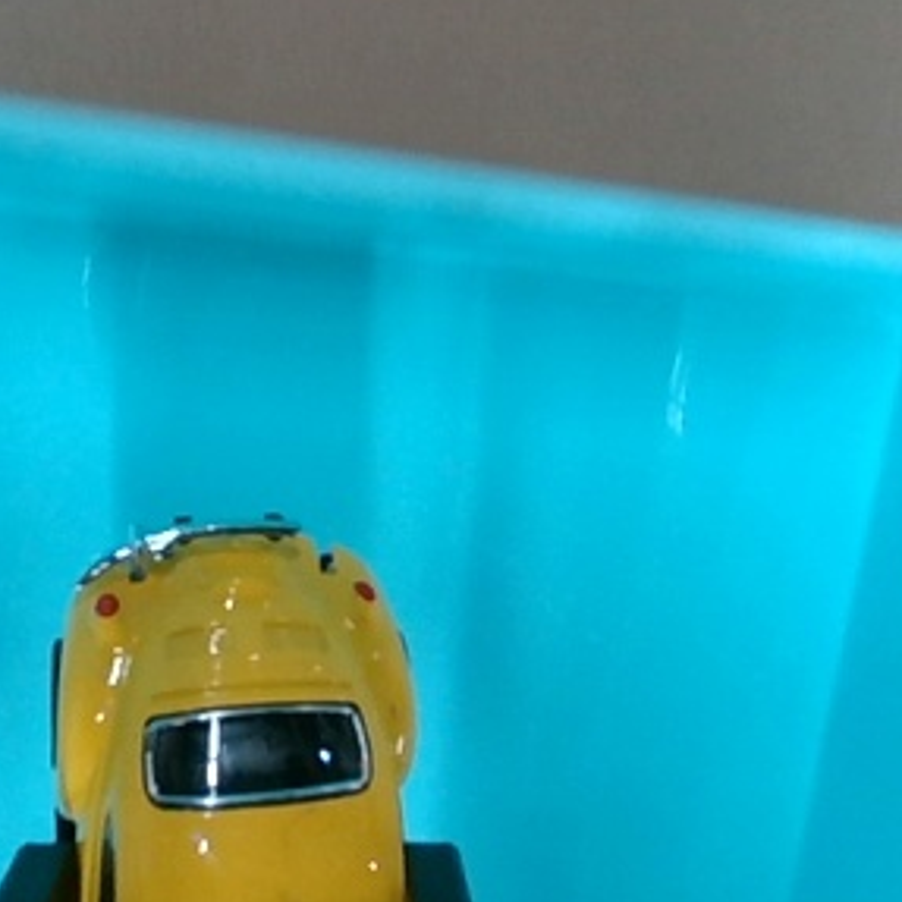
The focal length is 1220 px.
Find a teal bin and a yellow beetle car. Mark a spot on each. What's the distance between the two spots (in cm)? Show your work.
Teal bin: pixel (843, 576), depth ~ 28.0 cm
Yellow beetle car: pixel (234, 696), depth ~ 13.6 cm
Offset across the image ~ 13.1 cm
Depth offset = 28.0 - 13.6 = 14.4 cm
Distance = sqrt(offset across the image**2 + depth offset**2) = sqrt(13.1**2 + 14.4**2) = 19.5 cm
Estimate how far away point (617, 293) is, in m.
0.24
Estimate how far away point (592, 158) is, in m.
0.24
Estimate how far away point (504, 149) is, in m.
0.23
